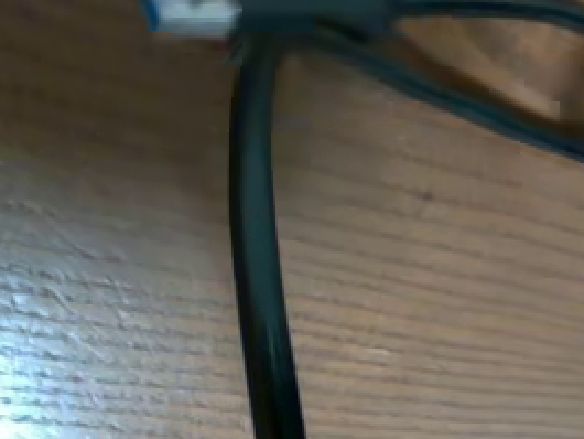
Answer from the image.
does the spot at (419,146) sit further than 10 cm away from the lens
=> Yes
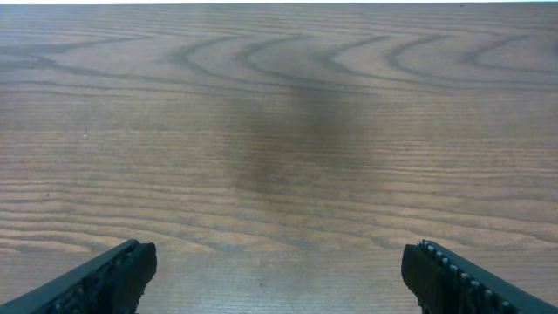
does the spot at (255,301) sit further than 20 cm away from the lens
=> Yes
